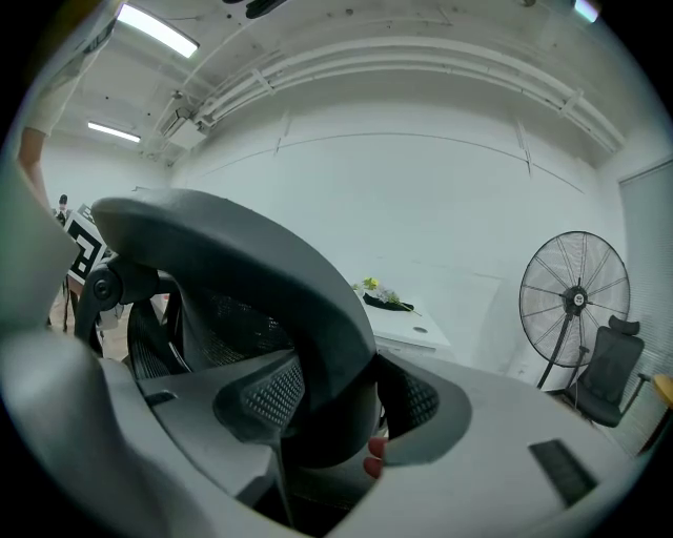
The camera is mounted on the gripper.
What's the depth of pixel column 332, row 240 in this frame in meters? ~1.4 metres
For this image, determine the depth of pixel column 337, row 245. (in meters) ~1.3 metres
Tell me the distance from the viewpoint to pixel column 453, row 212. (in meters) ~1.0 metres
I'd like to know which is nearer the camera: pixel column 285, row 178 or pixel column 352, row 228. pixel column 352, row 228
